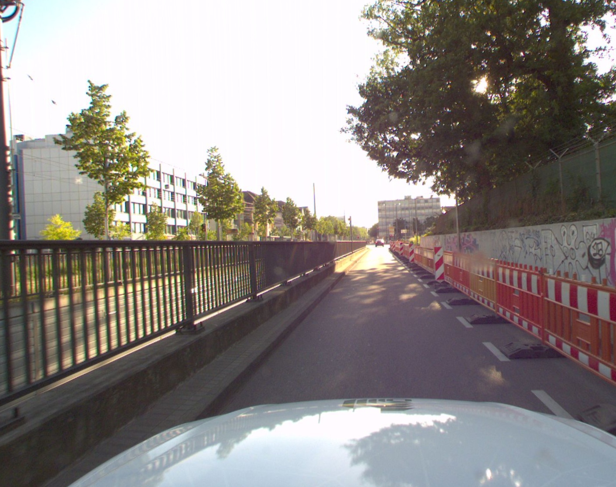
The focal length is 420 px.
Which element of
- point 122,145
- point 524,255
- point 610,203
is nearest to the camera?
point 610,203

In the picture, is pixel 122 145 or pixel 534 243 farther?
pixel 122 145

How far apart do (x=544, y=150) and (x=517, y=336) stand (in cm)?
1702

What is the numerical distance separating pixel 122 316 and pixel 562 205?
14.1m

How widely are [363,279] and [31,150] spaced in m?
72.3

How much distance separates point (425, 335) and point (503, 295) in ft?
5.36

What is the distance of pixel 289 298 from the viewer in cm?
927

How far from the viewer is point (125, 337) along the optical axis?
150 inches

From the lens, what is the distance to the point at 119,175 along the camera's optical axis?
49.9 feet

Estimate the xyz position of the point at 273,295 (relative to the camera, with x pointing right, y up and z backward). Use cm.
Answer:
(-60, -95, -814)

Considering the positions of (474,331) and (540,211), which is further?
(540,211)

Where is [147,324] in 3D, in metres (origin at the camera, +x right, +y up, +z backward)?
(-1.43, -0.73, -4.15)

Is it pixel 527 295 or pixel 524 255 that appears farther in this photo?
pixel 524 255

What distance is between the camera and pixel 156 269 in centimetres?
440

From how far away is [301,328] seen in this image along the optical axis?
739 cm

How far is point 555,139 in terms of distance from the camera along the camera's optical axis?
17.4 m

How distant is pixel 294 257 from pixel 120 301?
23.8ft

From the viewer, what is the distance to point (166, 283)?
15.0 ft

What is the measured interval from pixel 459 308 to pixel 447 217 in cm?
3111

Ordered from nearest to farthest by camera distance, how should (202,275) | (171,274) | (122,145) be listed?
(171,274)
(202,275)
(122,145)

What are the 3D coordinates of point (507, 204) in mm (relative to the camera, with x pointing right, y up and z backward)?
(9762, 1874, -19385)

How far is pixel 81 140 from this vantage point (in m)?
15.0

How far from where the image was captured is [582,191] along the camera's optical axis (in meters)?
11.9
